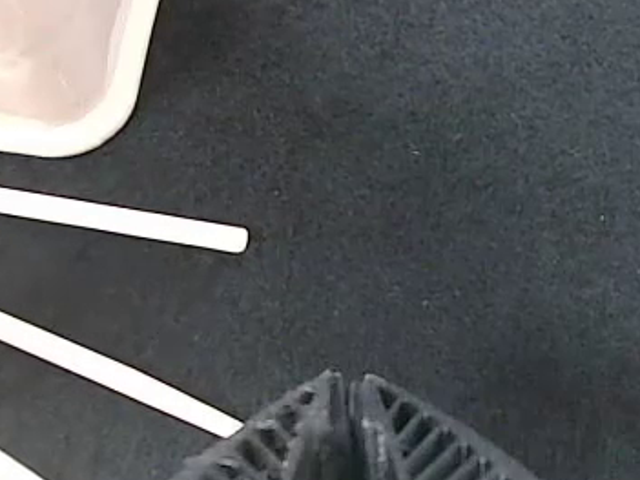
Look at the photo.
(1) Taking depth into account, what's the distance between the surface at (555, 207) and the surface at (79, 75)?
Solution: 5 in.
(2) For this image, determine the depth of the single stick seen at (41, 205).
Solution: 8 in.
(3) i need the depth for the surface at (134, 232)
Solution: 8 in.
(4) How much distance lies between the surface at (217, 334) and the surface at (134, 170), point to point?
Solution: 2 in.
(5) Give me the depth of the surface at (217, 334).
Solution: 8 in.
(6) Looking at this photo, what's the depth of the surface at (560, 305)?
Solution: 7 in.
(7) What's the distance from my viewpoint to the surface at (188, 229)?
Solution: 8 in.
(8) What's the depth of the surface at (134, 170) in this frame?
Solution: 8 in.
